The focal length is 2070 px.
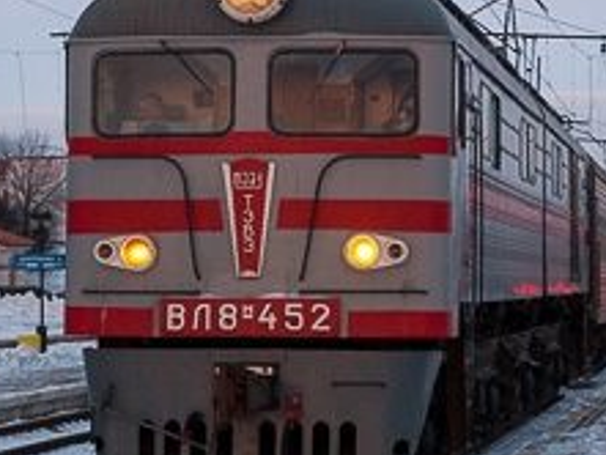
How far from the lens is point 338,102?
13318 millimetres

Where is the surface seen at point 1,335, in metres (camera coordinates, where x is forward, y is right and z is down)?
(57.31, -8.34, 2.99)

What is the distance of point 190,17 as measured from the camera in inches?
534

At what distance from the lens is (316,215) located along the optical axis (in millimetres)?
13096

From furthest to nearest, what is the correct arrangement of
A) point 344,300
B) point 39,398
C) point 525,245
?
point 39,398 → point 525,245 → point 344,300

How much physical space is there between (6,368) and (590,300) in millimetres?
11418

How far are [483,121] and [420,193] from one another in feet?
7.86

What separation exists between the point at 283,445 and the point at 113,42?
2.89m

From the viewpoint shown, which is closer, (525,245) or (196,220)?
(196,220)

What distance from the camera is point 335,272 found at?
1301 centimetres

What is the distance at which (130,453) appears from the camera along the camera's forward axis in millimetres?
13075

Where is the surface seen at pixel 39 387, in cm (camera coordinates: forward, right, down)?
(2941, -373, 227)

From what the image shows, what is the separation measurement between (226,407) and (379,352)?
1.01 m

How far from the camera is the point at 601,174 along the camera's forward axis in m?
31.4

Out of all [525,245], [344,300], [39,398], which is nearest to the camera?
[344,300]

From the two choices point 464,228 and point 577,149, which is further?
point 577,149

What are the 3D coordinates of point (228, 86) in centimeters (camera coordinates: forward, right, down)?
(1339, -48, -91)

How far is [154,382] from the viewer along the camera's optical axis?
42.8 ft

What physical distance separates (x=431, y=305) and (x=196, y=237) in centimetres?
156

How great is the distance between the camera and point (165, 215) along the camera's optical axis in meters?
13.3

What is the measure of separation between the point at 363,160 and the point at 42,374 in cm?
2125

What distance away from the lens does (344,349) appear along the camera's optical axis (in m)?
13.0

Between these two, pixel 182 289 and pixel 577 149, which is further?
pixel 577 149
